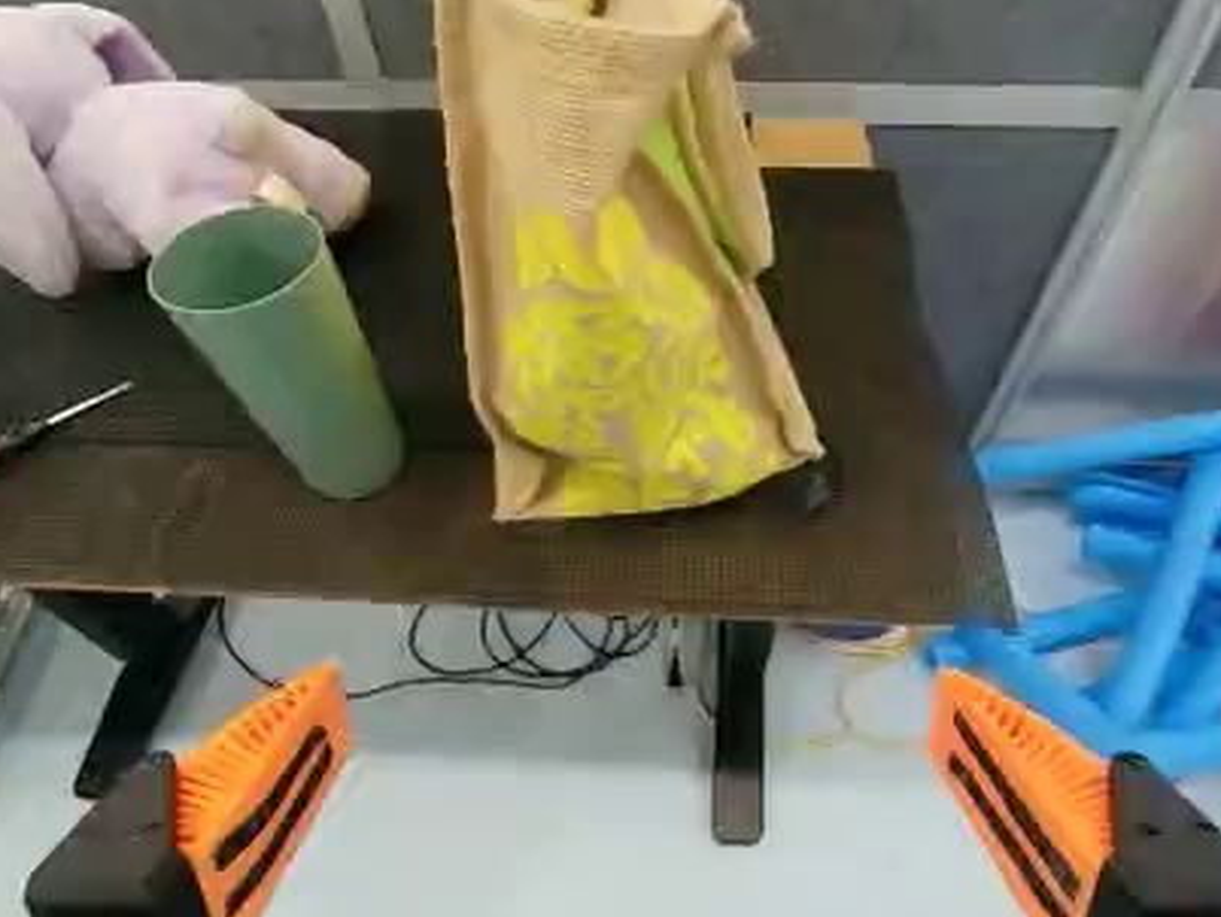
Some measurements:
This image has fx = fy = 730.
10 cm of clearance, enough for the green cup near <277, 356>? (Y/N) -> Y
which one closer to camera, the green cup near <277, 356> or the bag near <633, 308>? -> bag
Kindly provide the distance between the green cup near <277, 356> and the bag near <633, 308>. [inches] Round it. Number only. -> 8
